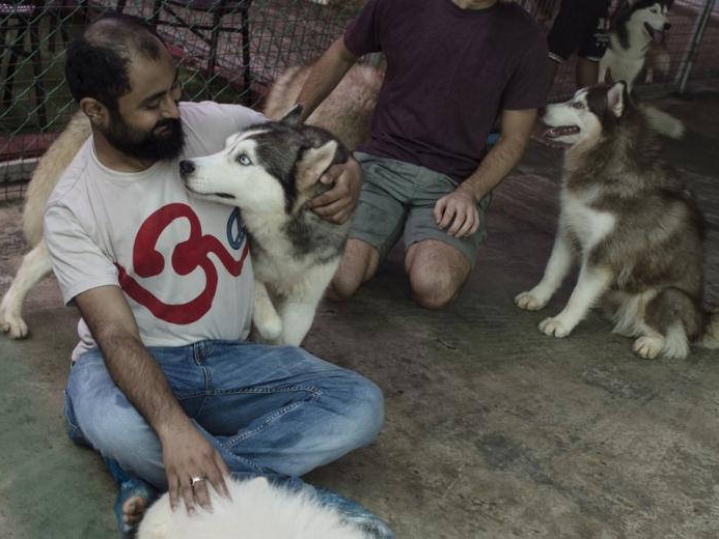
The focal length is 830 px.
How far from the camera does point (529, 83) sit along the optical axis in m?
3.64

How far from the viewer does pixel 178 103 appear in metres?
2.63

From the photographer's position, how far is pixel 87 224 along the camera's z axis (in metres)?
2.36

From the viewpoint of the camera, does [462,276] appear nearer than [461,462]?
No

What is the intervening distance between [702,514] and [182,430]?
1.78 meters

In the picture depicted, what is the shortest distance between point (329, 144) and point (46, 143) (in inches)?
99.8

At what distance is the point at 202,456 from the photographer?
2059 millimetres

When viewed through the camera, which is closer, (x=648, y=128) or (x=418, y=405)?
(x=418, y=405)

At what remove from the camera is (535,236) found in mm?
4851

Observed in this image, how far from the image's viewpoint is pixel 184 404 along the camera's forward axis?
2.51 meters

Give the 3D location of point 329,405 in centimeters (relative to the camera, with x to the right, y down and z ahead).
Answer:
(-9, 41, 247)

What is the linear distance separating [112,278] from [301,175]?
700mm

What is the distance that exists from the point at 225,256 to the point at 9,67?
326 cm

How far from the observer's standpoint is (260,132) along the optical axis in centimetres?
265

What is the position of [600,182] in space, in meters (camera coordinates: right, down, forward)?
(1.10, -0.40, 3.75)

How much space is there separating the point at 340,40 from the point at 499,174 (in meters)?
0.95

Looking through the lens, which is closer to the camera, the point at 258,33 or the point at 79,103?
the point at 79,103

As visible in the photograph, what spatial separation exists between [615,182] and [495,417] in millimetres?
1305

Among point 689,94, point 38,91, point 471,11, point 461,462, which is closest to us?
point 461,462

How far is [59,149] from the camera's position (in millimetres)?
3110

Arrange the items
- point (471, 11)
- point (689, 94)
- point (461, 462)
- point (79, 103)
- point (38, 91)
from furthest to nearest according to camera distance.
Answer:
point (689, 94), point (38, 91), point (471, 11), point (461, 462), point (79, 103)

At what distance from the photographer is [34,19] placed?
4674mm

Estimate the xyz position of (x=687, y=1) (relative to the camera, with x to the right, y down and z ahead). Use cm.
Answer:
(395, -323, 987)
